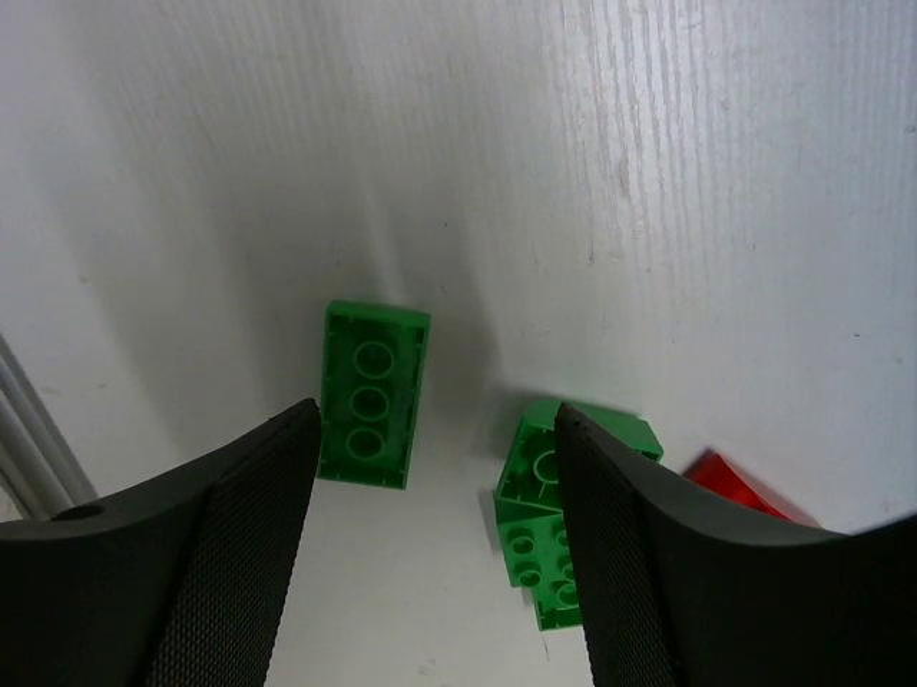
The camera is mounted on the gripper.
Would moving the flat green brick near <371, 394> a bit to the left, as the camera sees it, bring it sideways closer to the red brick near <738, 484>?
No
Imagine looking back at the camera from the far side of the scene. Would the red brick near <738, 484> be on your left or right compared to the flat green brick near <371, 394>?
Left
